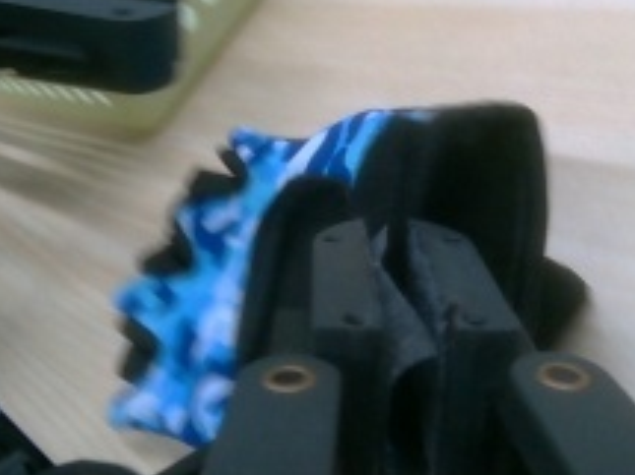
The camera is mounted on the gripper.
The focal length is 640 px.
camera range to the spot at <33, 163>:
29.6 centimetres
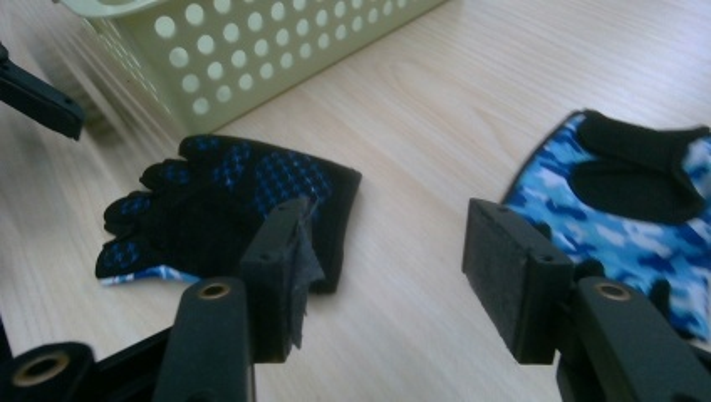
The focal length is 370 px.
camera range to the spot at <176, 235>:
16.8 centimetres
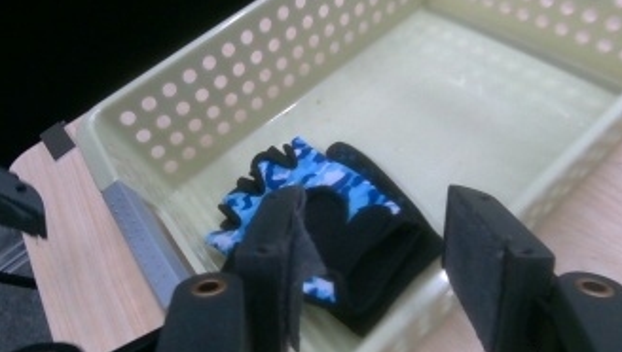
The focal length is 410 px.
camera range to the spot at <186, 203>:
29.6 centimetres
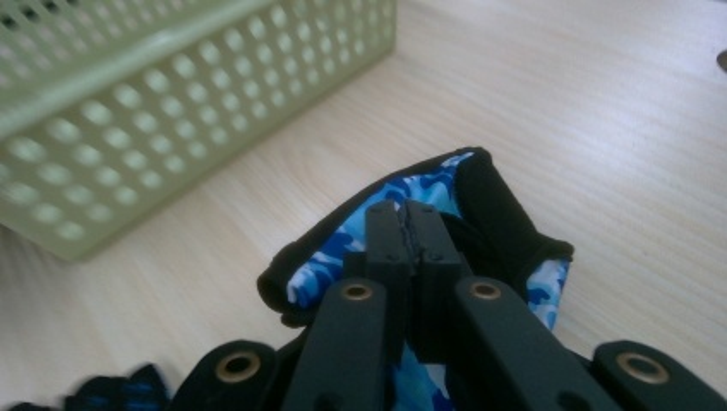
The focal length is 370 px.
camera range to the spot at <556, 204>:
20.1 centimetres
